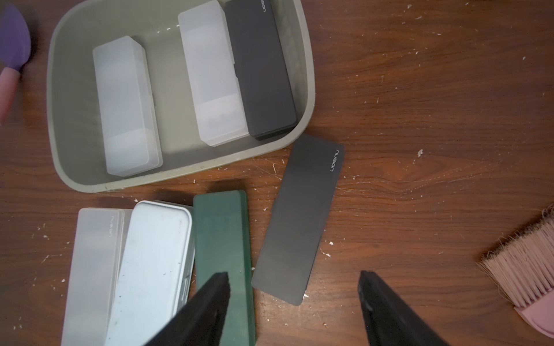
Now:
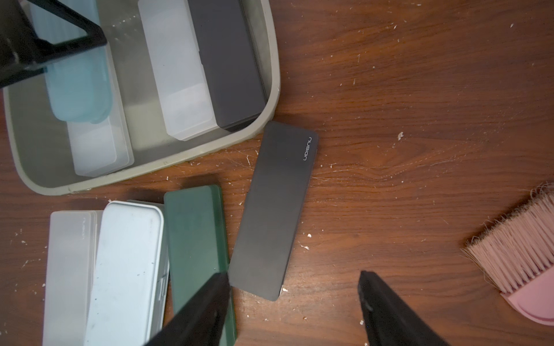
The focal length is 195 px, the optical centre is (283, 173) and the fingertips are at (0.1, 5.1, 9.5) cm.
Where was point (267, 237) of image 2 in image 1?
[293, 243]
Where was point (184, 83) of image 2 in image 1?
[219, 93]
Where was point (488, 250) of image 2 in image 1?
[503, 265]
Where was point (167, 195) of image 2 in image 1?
[197, 198]
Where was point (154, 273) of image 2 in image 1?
[180, 273]
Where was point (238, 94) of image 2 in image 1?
[270, 106]
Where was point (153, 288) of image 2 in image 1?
[178, 288]
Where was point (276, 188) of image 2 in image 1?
[303, 196]
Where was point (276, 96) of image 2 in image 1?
[311, 111]
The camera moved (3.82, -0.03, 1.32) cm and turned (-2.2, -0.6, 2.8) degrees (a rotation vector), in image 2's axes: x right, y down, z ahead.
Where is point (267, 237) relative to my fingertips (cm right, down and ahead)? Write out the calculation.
Same point in image 1: (293, 243)
Lens distortion: small
Corrected for the turn = (293, 243) rotated by (2.2, 0.6, -2.8) degrees = (298, 234)
Shift in x = 298 - 267 = 31 px
Pixels from centre = 298 - 283 = 15 px
Depth = (focal length · move right - pixels from centre · move ahead) / shift = (195 · 3.82 - 15 · 1.32) / 31 = (744.9 - 19.8) / 31 = 725.1 / 31 = 23.4 cm
Right of the camera ≈ -2.0 cm
Down from the camera ≈ 7.2 cm
Offset = (right, down, depth) - fingertips = (-2.0, 7.2, 23.4) - (0.1, 5.1, 9.5) = (-2.1, 2.1, 13.9) cm
Would the fingertips close on that exact spot? no
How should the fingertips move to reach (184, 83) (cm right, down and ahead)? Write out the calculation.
Same point in image 1: (219, 93)
Lens distortion: small
Corrected for the turn = (219, 93) rotated by (2.2, 0.6, -2.8) degrees = (216, 88)
Shift in x = 216 - 184 = 32 px
Pixels from centre = 216 - 283 = -67 px
Depth = (focal length · move right - pixels from centre · move ahead) / shift = (195 · 3.82 - (-67) · 1.32) / 32 = (744.9 - (-88.44)) / 32 = 833.34 / 32 = 26.0 cm
Right of the camera ≈ -13.3 cm
Down from the camera ≈ -11.3 cm
Offset = (right, down, depth) - fingertips = (-13.3, -11.3, 26.0) - (0.1, 5.1, 9.5) = (-13.4, -16.4, 16.5) cm
Would the fingertips close on that exact spot? no
